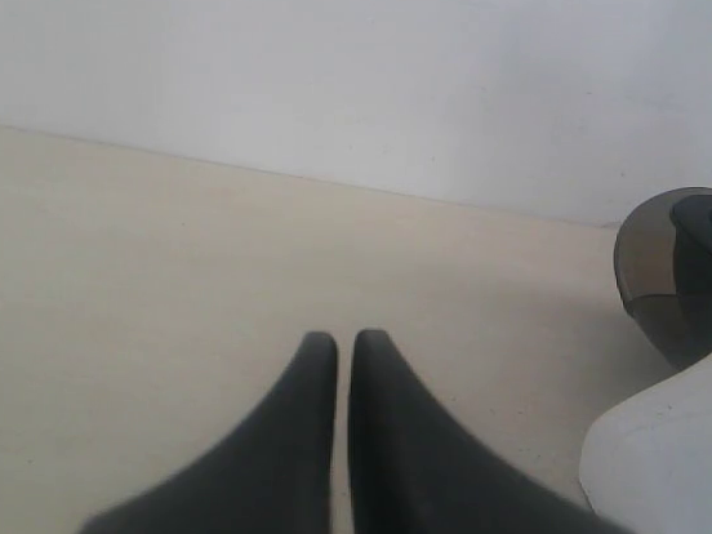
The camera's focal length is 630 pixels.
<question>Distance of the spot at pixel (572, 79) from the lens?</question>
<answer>Approximately 65.4 cm.</answer>
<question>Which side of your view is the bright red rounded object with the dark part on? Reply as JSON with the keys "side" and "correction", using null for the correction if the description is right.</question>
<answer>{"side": "right", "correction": "The rounded object is dark grey-brown, not bright red."}</answer>
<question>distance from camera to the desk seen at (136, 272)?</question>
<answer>Its depth is about 49.7 cm.</answer>
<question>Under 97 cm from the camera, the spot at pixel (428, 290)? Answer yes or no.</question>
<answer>Yes.</answer>
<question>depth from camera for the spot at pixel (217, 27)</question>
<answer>The depth is 61.4 cm.</answer>
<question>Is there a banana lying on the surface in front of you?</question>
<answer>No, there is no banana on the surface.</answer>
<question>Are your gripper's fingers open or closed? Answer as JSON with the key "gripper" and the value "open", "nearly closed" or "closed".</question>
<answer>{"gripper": "nearly closed"}</answer>
